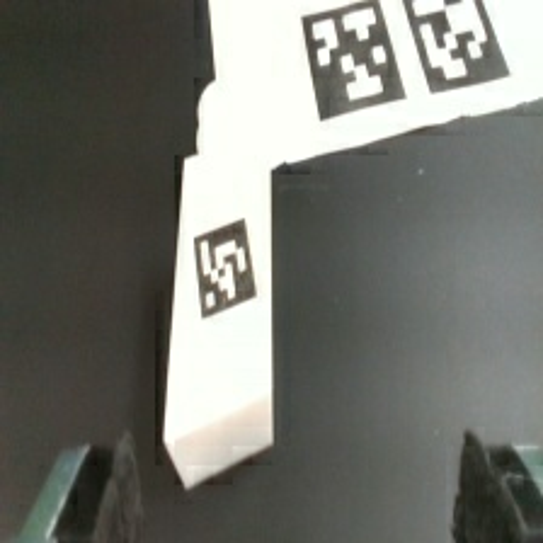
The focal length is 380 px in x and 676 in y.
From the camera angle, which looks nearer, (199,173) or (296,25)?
(199,173)

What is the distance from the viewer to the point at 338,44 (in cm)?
21.9

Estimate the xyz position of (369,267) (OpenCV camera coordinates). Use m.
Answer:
(0.044, 0.000, 0.177)

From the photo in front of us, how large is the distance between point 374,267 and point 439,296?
0.096ft

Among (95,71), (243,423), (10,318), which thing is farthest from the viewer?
(95,71)

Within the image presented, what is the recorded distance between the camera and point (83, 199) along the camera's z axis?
188mm

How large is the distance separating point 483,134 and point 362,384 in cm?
10.5

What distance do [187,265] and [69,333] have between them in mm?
67

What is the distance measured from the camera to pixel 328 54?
0.711 feet

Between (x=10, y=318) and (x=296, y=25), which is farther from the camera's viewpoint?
(x=296, y=25)

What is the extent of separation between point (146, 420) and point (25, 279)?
0.235ft

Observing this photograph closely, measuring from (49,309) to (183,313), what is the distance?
0.256 feet

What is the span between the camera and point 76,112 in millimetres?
204

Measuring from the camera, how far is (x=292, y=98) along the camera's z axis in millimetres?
207

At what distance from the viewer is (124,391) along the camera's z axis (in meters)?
0.160

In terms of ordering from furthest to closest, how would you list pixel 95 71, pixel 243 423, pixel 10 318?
pixel 95 71, pixel 10 318, pixel 243 423

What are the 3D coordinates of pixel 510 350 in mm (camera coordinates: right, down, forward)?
(101, 20, 165)

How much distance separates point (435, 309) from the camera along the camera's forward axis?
170mm

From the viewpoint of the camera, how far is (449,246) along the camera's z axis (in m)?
0.180

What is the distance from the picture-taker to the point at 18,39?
0.220m

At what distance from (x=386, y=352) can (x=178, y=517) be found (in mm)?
93

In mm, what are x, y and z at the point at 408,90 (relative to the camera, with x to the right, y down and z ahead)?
(72, -54, 209)

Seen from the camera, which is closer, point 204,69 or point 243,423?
point 243,423
